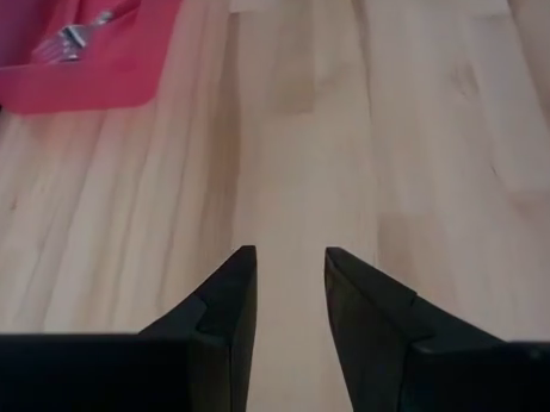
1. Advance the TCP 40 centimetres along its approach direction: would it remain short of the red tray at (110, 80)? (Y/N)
N.
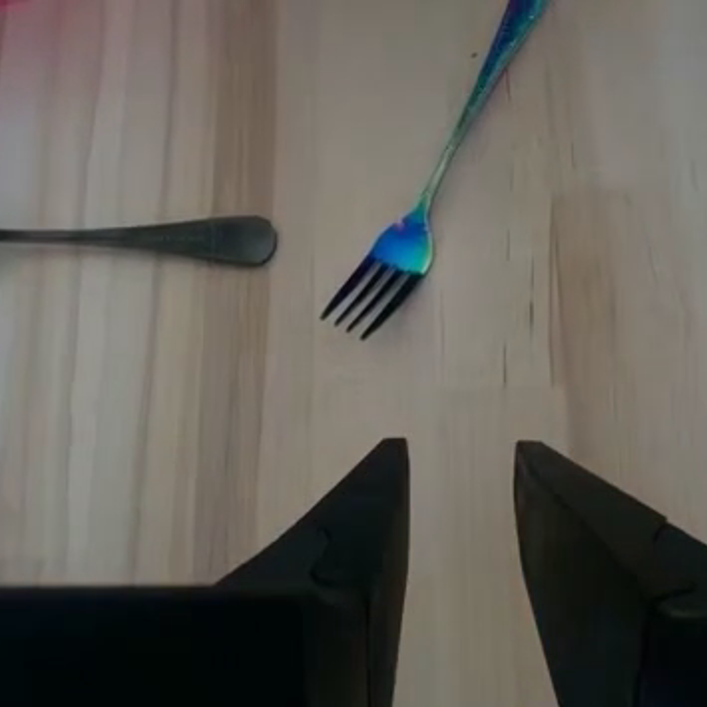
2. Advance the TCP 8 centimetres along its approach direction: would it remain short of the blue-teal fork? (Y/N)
Y.
